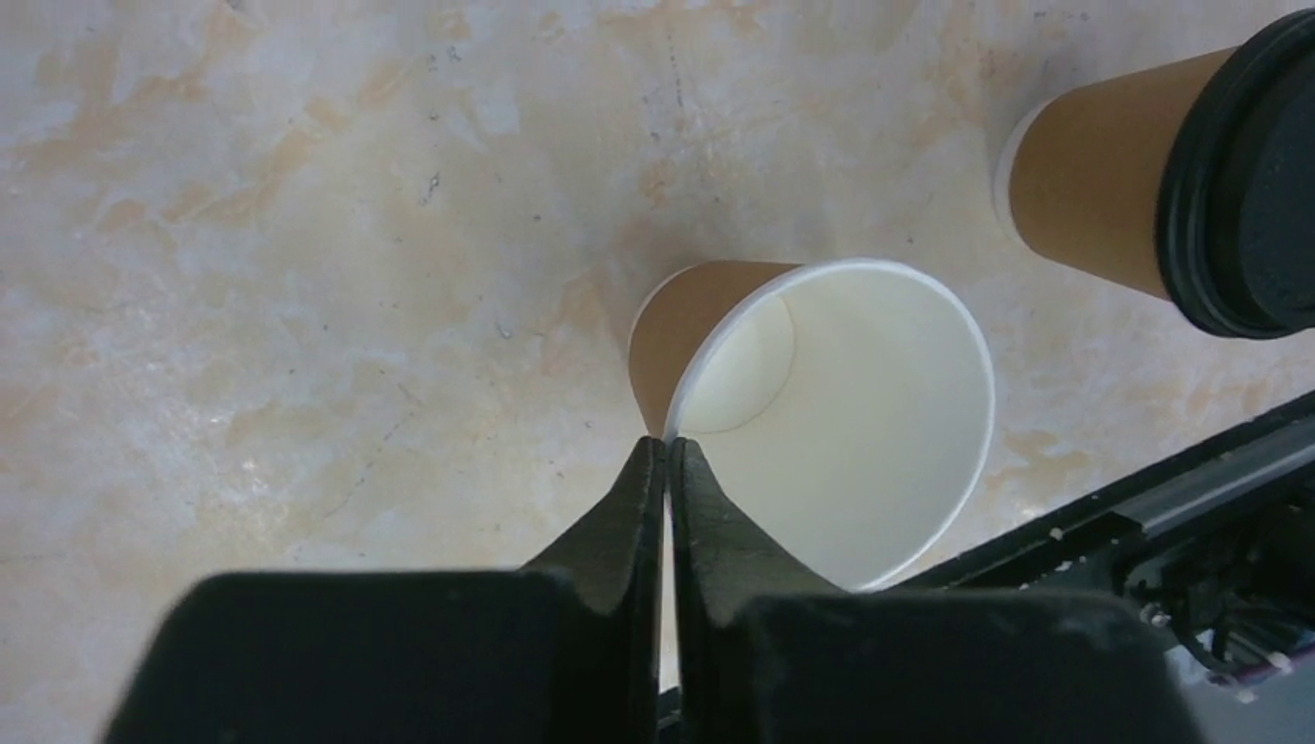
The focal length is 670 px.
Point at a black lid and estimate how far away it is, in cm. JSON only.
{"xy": [1235, 231], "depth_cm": 17.5}
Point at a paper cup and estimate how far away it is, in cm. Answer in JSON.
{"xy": [810, 365], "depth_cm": 22.9}
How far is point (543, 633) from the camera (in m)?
0.032
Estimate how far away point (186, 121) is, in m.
0.189
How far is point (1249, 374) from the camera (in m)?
0.334
